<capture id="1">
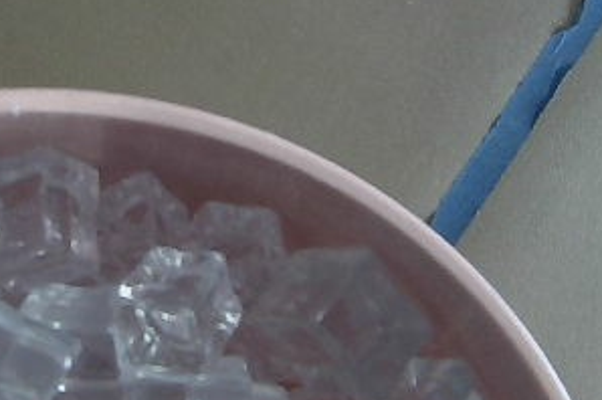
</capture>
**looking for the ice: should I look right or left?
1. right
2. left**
2.

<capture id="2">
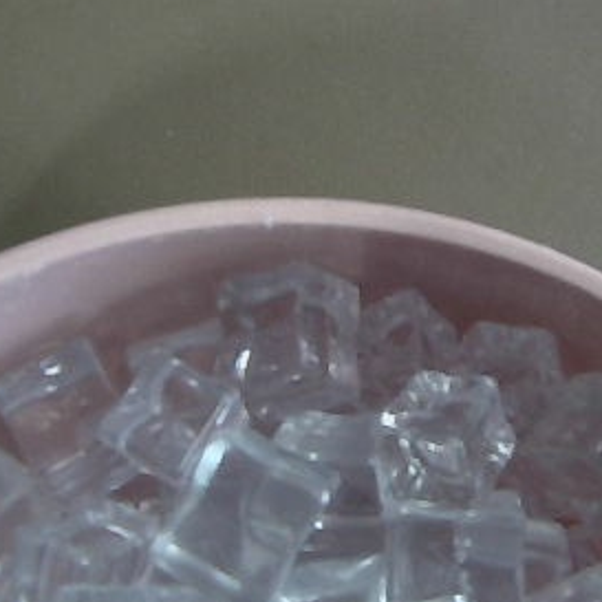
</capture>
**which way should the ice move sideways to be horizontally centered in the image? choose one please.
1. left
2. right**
1.

